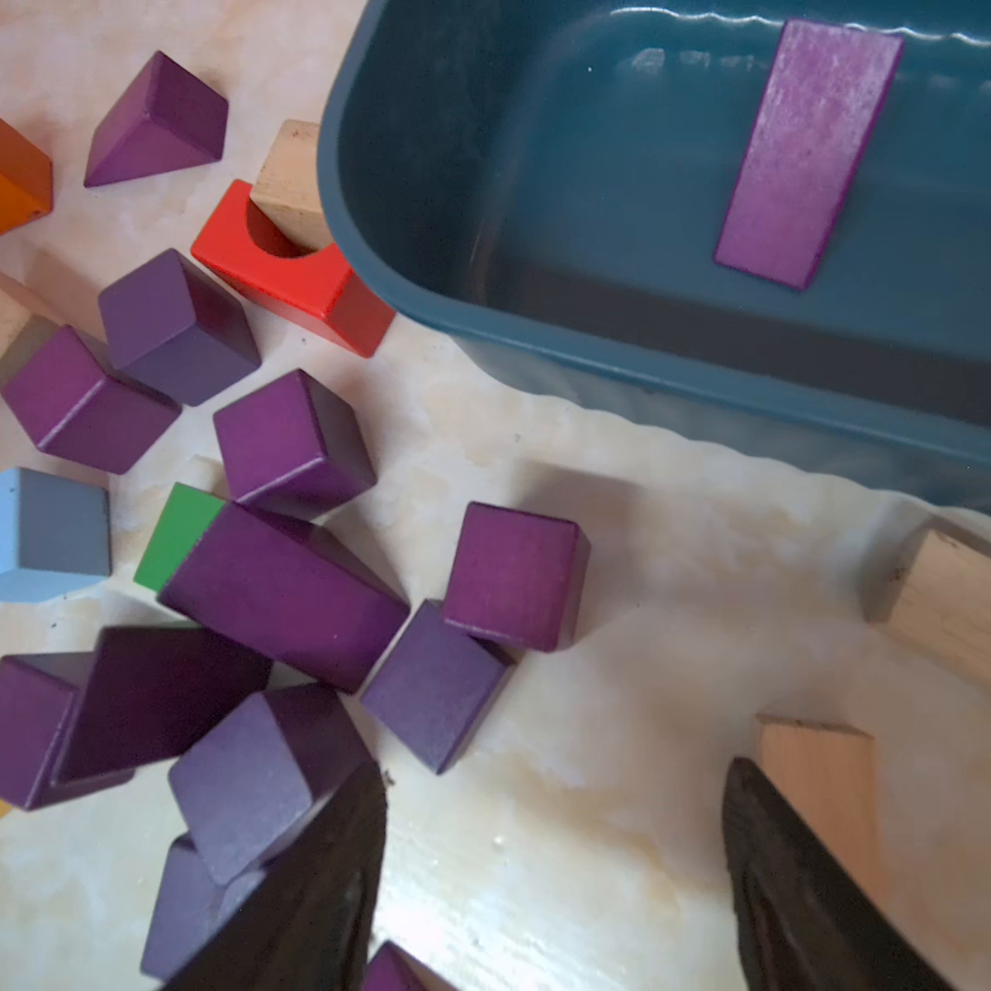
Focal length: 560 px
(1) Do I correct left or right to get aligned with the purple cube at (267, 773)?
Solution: Left
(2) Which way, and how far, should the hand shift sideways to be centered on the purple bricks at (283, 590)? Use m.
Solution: Left 0.072 meters
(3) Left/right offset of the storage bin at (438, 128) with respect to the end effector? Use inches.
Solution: Left 1.3 inches
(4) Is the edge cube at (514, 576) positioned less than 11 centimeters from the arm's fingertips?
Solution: Yes
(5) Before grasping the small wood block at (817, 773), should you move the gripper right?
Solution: Yes
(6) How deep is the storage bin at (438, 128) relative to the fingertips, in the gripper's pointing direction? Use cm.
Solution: Approximately 12.4 centimeters
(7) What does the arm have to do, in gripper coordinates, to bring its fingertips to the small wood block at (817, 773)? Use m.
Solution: Right 0.060 meters, then down 0.024 meters, then forward 0.022 meters
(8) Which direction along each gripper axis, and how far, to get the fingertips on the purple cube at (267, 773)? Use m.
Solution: Left 0.068 meters, then down 0.031 meters, then forward 0.026 meters
